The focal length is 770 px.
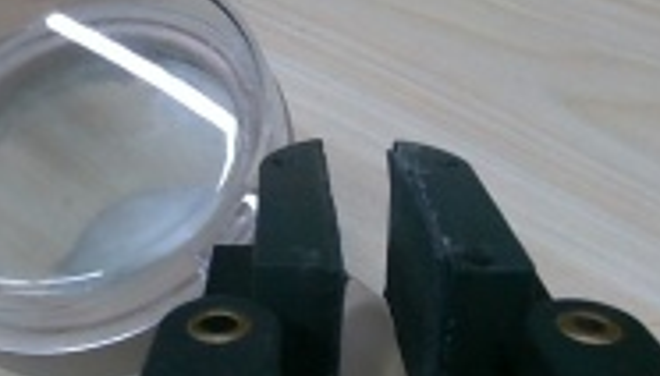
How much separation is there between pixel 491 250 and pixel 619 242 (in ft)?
0.543

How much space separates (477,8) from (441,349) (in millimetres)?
223

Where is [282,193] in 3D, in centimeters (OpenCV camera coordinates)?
(-0.5, 0.1, 8.7)

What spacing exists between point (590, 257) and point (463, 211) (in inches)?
6.11

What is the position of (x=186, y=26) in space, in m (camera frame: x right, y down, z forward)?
(-0.028, -0.031, 0.146)

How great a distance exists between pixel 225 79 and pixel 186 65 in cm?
1.1

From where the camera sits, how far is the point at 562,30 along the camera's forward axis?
27.3 centimetres

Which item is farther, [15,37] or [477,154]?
[477,154]

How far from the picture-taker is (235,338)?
0.223 feet

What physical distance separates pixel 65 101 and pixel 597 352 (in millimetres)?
124

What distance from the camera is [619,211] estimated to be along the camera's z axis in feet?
0.772

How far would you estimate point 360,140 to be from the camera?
25.5 centimetres

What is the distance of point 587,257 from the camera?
228 mm

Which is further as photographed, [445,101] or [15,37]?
[445,101]

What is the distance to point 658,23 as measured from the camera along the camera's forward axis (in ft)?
0.893

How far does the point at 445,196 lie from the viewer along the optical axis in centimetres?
8.9

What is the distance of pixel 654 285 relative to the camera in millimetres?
222

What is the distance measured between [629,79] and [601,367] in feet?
0.701

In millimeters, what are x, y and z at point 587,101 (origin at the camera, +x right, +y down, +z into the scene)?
(84, -29, 257)

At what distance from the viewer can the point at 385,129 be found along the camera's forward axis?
0.257 metres
